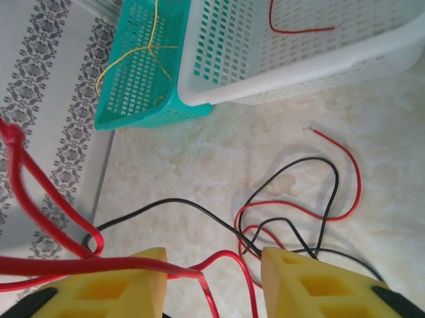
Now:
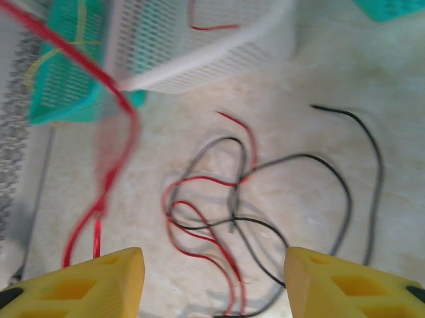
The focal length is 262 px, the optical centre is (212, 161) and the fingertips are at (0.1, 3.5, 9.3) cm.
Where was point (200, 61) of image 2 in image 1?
[311, 74]
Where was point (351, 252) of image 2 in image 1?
out of view
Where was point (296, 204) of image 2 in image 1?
[419, 253]
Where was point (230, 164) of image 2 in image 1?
[319, 191]
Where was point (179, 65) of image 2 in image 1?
[280, 78]
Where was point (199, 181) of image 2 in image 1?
[280, 206]
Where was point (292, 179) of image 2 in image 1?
[414, 221]
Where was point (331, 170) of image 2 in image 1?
out of view
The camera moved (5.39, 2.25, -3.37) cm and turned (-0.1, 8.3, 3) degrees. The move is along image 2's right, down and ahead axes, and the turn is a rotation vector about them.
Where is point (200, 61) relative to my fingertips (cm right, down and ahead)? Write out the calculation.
In image 1: (311, 74)
Lens distortion: small
Corrected for the turn = (311, 74) rotated by (0.1, -8.3, -3) degrees = (265, 73)
Disparity in x = 265 - 200 = 65 px
Pixels from centre = 265 - 212 = 53 px
Depth = (focal length * move right - pixels from centre * move ahead) / disparity = (262 * 5.39 - 53 * (-3.37)) / 65 = (1412.18 - (-178.61)) / 65 = 1590.79 / 65 = 24.5 cm
Right of the camera ≈ -1.1 cm
Down from the camera ≈ -9.5 cm
Offset = (right, down, depth) - fingertips = (-1.1, -9.5, 24.5) - (0.1, 3.5, 9.3) = (-1.2, -13.0, 15.2) cm
Between the fingers? no
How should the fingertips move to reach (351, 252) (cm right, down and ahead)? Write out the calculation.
In image 1: out of view, so can't triangulate
Depth ≈ 22.6 cm
Right of the camera ≈ 12.1 cm
Down from the camera ≈ 8.0 cm
Offset = (right, down, depth) - fingertips = (12.1, 8.0, 22.6) - (0.1, 3.5, 9.3) = (12.0, 4.5, 13.3) cm
Between the fingers? no
